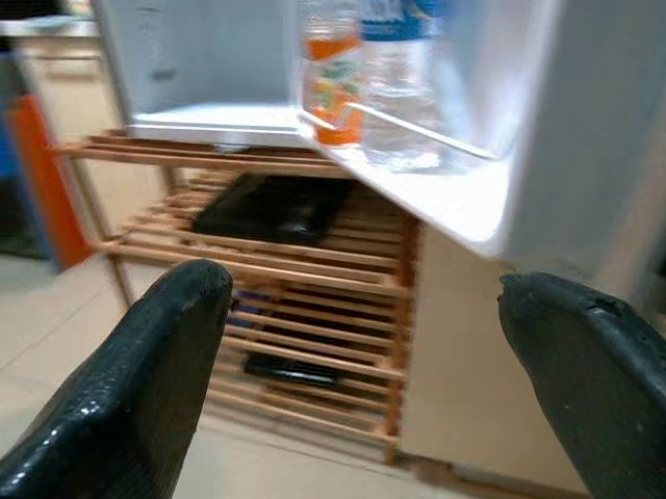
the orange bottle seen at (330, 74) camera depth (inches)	14.3
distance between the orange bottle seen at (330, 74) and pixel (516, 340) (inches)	12.6
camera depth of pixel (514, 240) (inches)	8.6
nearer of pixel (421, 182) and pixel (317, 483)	pixel (421, 182)
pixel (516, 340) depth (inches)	3.7
